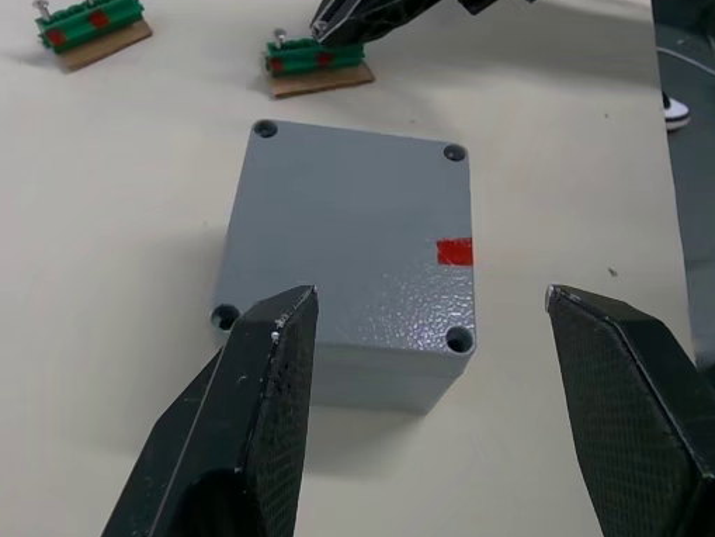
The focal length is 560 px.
Query: Does the lid @ 339,212 have a width larger than 10 centimeters? (Y/N)
Result: N.
Query: how far away is the lid @ 339,212 from the camera in this shot
Measure in centimetres.
Result: 16.6 centimeters.
Query: So how far away from us is the box @ 353,253 in this picture in centimetres?
Result: 16.0 centimeters.
Query: What distance separates the box @ 353,253 from the lid @ 339,212 in centimetres?
Result: 1.4 centimeters.
